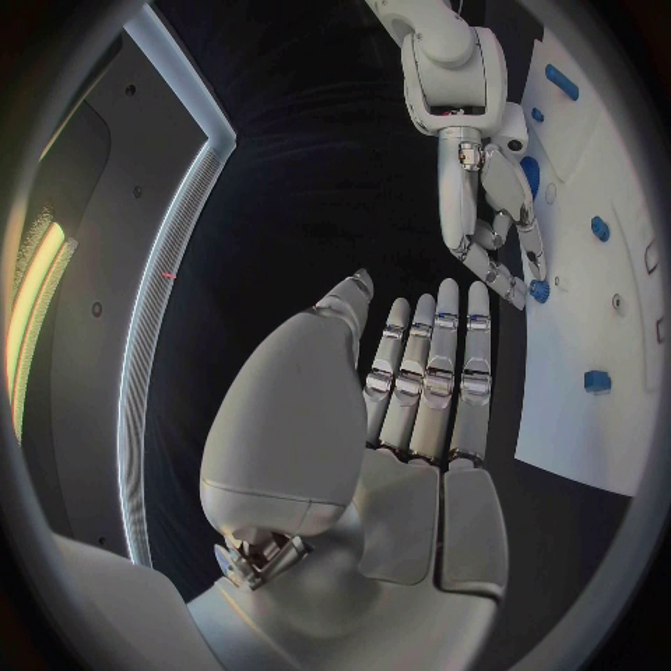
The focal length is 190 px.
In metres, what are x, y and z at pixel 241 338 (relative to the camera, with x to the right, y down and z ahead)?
(-0.409, 0.008, 0.747)

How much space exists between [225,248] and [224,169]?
694mm

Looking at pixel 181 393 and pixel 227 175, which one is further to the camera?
pixel 227 175

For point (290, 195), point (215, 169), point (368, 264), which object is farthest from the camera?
point (215, 169)

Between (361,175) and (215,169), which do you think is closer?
(361,175)

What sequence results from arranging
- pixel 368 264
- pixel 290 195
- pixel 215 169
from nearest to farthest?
pixel 368 264 → pixel 290 195 → pixel 215 169

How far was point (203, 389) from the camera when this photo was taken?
0.76m

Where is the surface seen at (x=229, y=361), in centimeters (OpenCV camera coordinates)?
(-46.6, 8.5, 74.5)

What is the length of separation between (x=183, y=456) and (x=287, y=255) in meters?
0.98

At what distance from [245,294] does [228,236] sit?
35.0cm

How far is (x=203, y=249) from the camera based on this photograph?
92.7cm

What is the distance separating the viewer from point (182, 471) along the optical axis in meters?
0.72

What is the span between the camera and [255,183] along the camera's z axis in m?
0.92

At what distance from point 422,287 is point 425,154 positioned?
0.58 metres

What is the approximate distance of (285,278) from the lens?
0.74 metres

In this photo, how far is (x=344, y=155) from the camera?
791 millimetres

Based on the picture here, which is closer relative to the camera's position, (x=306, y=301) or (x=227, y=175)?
(x=306, y=301)

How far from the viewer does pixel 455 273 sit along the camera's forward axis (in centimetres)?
57.3

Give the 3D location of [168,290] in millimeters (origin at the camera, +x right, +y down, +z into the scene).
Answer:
(-1076, -237, 914)

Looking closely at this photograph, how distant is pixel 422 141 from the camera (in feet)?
2.33

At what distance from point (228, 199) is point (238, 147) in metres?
0.52

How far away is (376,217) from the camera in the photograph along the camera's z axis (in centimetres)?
68.9

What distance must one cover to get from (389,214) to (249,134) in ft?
4.35
